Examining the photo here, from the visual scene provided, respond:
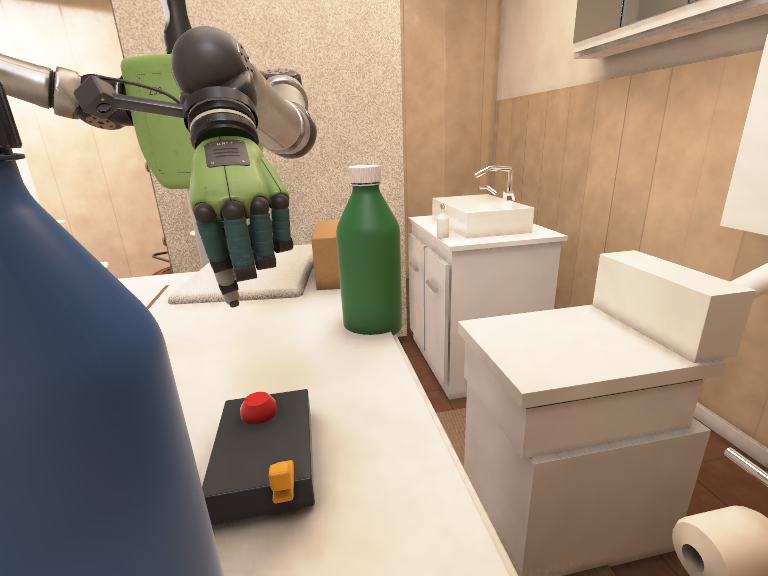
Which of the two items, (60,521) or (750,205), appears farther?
(750,205)

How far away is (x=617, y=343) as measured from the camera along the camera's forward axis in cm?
106.2

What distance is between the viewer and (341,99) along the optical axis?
74.17 inches

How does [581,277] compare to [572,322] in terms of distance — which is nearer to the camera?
[572,322]

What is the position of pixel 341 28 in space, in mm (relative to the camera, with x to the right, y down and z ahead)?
(-185, -1131, 1790)

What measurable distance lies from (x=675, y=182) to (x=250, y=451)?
196.1 cm

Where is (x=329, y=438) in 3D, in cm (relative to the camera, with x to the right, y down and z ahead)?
(-5.1, 14.2, 38.7)

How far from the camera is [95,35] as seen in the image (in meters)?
2.518

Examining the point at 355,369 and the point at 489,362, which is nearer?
the point at 355,369

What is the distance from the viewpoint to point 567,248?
2433 millimetres

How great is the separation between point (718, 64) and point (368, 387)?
1818mm

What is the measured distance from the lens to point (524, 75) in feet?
8.894

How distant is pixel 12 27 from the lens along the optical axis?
95.65 inches

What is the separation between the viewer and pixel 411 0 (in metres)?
2.786

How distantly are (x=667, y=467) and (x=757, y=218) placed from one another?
789 millimetres

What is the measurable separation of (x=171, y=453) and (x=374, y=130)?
1.964 meters

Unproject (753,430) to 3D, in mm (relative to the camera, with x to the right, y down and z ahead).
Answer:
(1331, 513, 1480)

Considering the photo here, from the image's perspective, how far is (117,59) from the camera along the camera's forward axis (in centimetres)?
257.9

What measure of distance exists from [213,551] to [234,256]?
20.1 centimetres

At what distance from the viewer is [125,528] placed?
153 mm

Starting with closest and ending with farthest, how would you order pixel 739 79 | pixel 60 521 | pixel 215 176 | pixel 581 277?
pixel 60 521, pixel 215 176, pixel 739 79, pixel 581 277

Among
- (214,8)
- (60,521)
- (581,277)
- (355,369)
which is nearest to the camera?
(60,521)

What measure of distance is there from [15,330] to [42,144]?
3.411m
